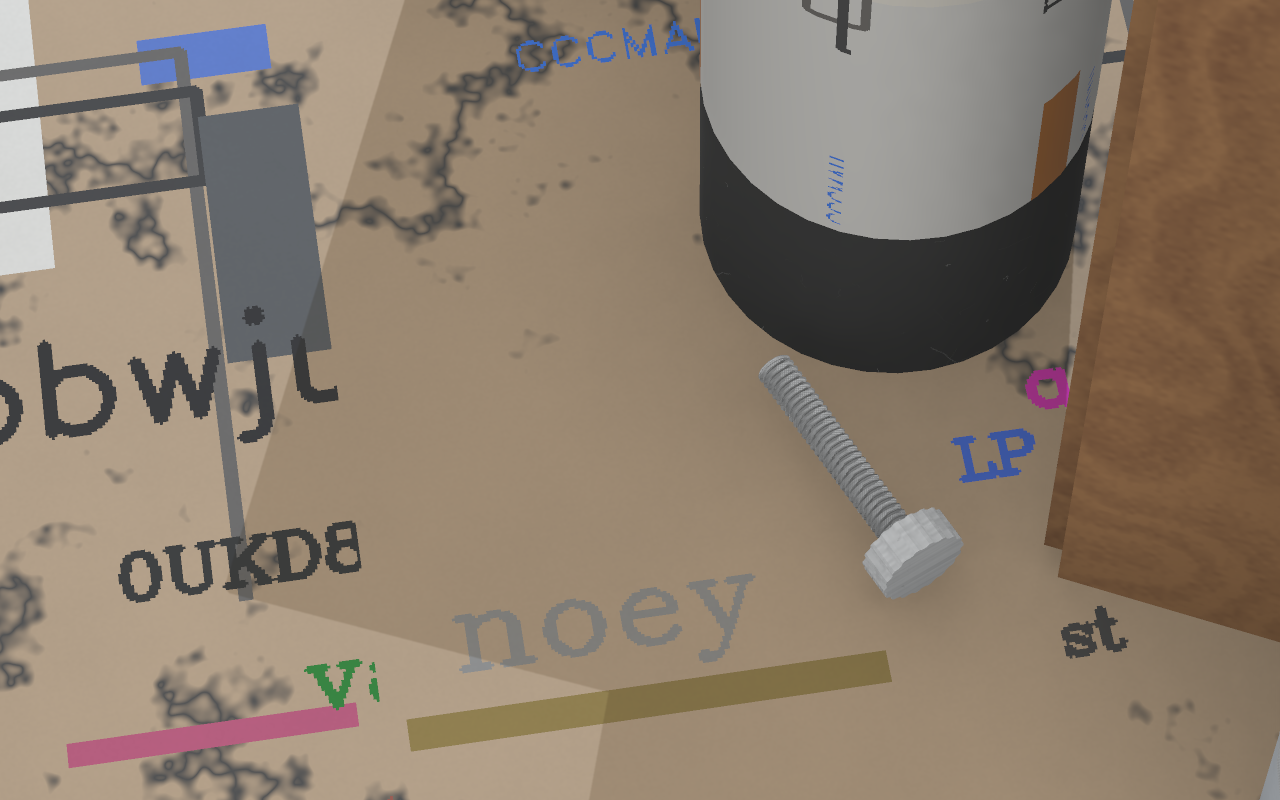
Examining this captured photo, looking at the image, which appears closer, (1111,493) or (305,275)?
(1111,493)

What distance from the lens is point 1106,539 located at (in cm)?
61.2

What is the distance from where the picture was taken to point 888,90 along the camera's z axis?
57.6 cm

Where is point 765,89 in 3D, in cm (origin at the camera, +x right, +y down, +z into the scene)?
(1.8, -4.4, 59.1)

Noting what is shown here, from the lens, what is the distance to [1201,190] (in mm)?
525

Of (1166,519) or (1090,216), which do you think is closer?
(1166,519)

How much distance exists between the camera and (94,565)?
630 mm

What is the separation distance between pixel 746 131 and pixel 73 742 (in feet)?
0.444

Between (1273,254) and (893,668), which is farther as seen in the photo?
(893,668)

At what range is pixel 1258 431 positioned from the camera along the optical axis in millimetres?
572

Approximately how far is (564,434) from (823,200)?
0.205 feet

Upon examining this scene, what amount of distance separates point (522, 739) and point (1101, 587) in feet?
0.298

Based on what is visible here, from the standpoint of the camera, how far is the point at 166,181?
0.664 metres

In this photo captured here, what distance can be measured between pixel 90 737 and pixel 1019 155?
162 mm

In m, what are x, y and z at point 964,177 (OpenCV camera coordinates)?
(0.047, -0.032, 0.597)

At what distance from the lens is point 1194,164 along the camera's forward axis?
0.521m

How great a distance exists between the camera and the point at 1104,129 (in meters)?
0.667
